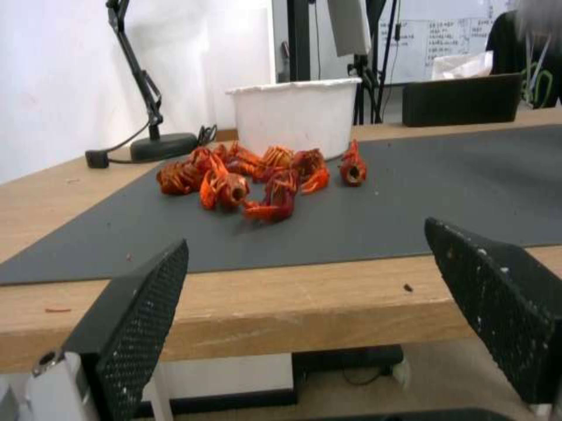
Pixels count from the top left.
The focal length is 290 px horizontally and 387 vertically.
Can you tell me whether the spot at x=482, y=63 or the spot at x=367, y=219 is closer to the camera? The spot at x=367, y=219.
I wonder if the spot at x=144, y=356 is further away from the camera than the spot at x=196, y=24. Nope.
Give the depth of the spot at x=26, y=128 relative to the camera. Roughly 0.782 m.
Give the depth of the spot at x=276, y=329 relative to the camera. Roughly 0.162 m.
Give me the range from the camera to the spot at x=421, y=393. Roughly 1.025 m.
